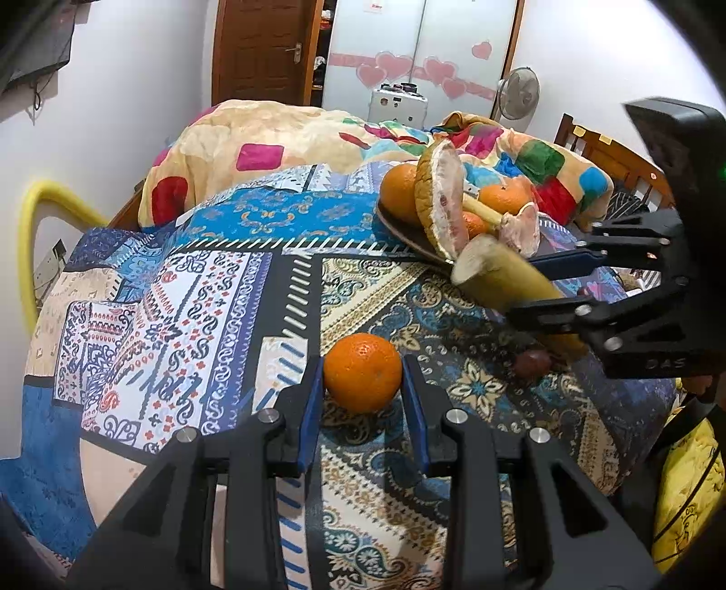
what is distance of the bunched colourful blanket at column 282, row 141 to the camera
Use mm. It's 512 mm away.
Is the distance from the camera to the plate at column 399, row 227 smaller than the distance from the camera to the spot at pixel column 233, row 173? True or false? True.
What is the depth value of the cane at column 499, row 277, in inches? It's about 5.4 in away.
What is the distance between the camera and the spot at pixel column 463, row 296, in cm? About 20.1 cm.
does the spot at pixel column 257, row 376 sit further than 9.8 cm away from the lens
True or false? True.
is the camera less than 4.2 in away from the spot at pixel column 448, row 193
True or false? False.
